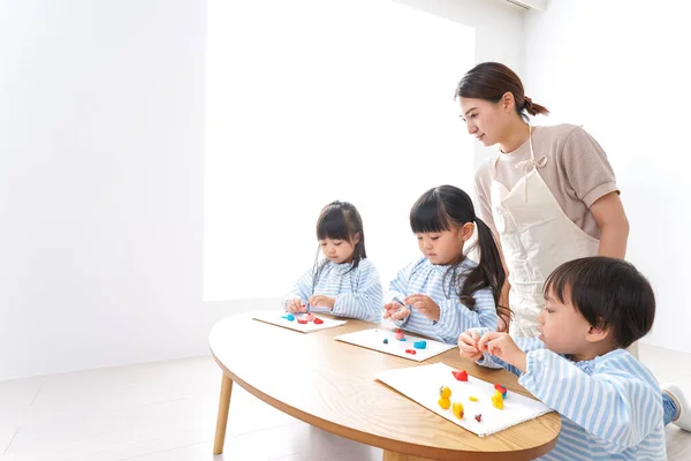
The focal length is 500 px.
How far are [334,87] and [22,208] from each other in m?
2.09

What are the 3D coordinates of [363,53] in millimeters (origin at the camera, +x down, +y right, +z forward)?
(-1314, 133, 3688)

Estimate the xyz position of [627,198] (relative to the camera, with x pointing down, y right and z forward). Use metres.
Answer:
(-0.22, 1.94, 3.41)

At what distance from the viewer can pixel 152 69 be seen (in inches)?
101

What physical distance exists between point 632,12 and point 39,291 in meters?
3.91

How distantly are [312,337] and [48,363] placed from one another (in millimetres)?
1657

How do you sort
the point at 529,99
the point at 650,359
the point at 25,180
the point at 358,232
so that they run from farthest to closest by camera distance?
the point at 650,359 → the point at 25,180 → the point at 358,232 → the point at 529,99

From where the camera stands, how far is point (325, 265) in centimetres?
196

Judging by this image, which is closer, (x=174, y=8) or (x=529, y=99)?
(x=529, y=99)

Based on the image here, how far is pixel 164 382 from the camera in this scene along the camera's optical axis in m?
2.28

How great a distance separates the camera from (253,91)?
10.3 ft

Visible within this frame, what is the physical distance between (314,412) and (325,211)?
1.13m

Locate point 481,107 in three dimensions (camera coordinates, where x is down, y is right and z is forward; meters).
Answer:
(-0.38, 0.43, 1.55)

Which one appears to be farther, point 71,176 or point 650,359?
point 650,359

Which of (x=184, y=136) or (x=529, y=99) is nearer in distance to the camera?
(x=529, y=99)

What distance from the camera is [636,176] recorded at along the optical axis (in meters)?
3.35

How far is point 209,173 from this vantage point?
3.01 metres

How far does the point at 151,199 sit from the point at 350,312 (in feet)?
4.75

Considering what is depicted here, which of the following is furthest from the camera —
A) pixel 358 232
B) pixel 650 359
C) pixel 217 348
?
pixel 650 359

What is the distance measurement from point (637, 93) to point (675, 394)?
2.18m

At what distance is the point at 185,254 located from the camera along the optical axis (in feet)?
8.82

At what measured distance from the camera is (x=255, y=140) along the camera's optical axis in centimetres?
315

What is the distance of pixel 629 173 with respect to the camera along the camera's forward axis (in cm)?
339
